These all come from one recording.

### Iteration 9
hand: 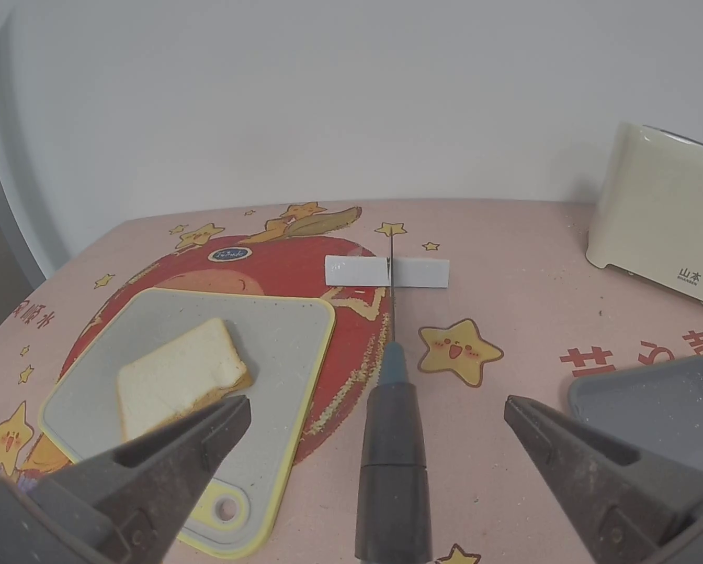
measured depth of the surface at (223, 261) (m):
0.31

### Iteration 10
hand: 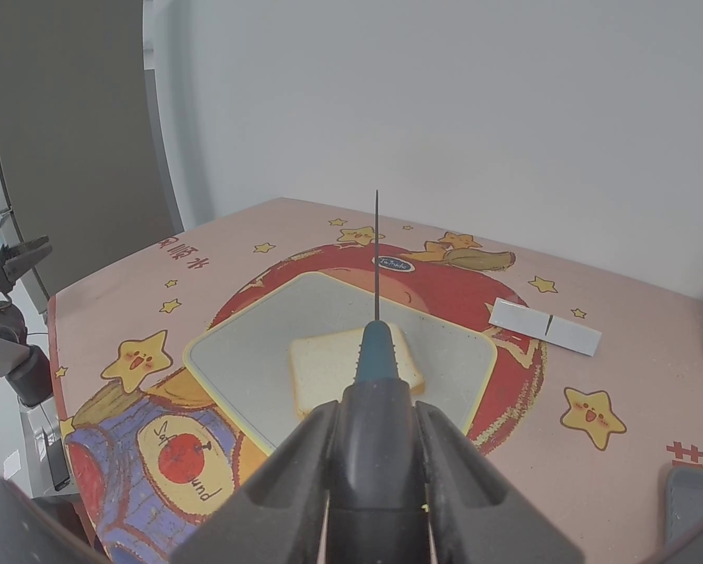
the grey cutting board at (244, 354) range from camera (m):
0.24
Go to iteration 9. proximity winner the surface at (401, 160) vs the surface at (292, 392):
surface at (292, 392)

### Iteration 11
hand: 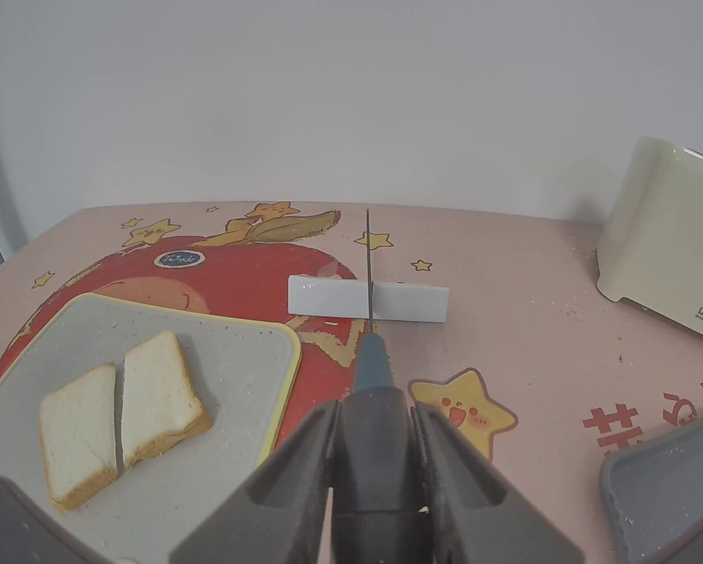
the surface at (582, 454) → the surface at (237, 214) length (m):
0.40
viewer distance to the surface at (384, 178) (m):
0.34
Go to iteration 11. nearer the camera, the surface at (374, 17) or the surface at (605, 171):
surface at (374, 17)
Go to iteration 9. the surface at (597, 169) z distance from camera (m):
0.31
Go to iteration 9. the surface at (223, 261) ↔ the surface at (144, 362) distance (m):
0.16
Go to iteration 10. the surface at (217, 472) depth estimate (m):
0.15
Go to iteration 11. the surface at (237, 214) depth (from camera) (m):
0.34
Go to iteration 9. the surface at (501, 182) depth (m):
0.36
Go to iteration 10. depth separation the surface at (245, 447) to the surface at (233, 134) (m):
0.51
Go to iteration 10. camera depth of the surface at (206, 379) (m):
0.21
